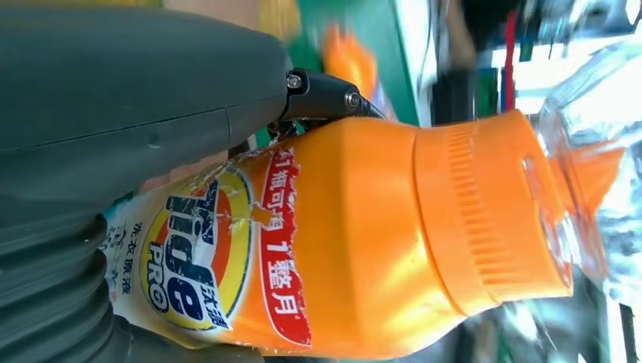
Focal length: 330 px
### How much distance separates the camera from pixel <460, 116>?
1.008 meters

